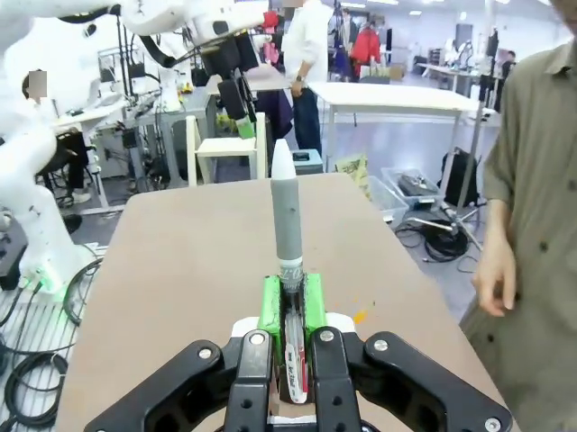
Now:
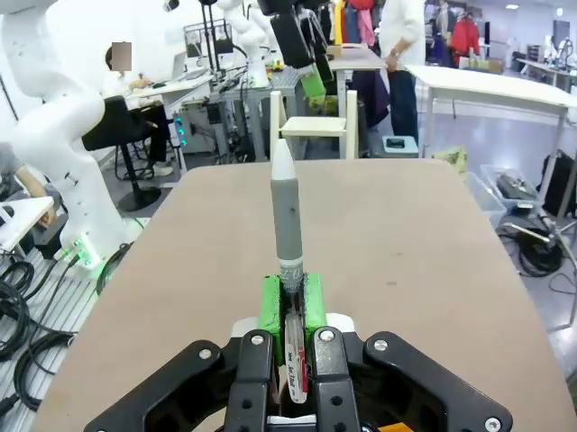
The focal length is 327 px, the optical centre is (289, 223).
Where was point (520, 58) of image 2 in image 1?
[421, 63]
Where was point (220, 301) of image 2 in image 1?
[189, 297]
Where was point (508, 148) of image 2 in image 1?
[408, 150]
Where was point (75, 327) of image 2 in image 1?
[52, 346]
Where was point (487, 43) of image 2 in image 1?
[388, 50]
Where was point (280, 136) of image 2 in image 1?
[196, 158]
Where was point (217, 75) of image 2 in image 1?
[131, 100]
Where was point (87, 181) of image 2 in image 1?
[47, 212]
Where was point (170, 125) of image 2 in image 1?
[89, 152]
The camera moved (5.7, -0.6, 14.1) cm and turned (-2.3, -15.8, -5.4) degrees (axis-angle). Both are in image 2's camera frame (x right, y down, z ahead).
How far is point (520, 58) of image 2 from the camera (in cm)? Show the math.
Match in image 1: (421, 63)
Lens distortion: too large to triangulate
Depth: about 438.5 cm
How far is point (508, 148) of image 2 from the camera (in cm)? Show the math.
Match in image 1: (408, 150)
Lens distortion: too large to triangulate
Depth: about 280.1 cm
